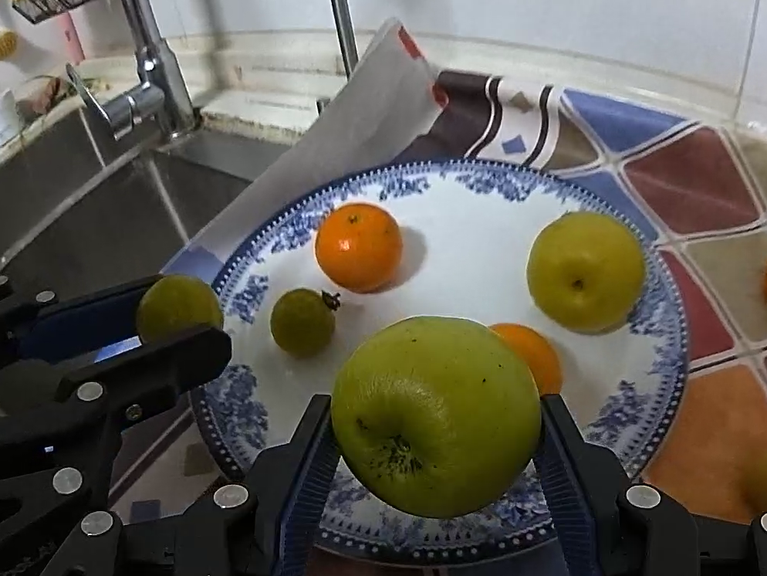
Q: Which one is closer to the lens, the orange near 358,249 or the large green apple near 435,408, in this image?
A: the large green apple
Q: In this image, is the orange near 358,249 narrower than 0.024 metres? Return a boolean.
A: false
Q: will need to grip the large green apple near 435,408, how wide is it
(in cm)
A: 4.7 centimetres
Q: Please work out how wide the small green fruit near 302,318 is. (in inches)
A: 1.1 inches
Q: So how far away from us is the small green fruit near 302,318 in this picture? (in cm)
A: 18.8 centimetres
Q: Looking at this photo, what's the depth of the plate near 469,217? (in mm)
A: 253 millimetres
